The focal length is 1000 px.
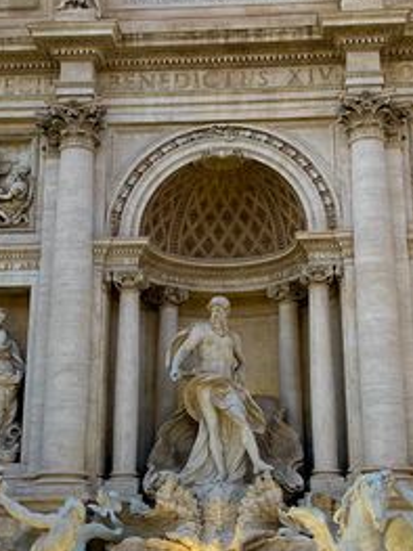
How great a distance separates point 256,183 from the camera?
69.0 ft

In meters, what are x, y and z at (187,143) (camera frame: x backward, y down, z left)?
(-20.34, -2.71, 0.38)

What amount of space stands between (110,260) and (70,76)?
3.95 m

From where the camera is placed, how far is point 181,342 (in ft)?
62.5

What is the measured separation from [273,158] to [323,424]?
541cm

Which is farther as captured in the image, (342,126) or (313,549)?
(342,126)

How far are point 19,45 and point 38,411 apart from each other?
7621 millimetres

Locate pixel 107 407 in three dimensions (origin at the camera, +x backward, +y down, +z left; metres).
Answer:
(-19.40, 2.54, 1.90)

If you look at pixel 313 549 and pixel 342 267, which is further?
pixel 342 267

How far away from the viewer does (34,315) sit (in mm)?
19604

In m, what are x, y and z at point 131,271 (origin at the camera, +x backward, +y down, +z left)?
(-19.49, -0.09, 1.47)

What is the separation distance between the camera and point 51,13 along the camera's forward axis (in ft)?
69.7

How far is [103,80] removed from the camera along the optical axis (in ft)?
68.1

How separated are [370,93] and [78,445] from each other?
28.9 feet

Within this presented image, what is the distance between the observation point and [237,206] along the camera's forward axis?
21.6 m

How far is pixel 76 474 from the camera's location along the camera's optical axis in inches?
710

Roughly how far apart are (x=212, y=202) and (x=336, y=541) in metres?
8.72

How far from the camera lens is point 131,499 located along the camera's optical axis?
17.8 m

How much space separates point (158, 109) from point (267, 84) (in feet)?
7.58

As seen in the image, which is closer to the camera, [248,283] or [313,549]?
[313,549]

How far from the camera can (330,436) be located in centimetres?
1839
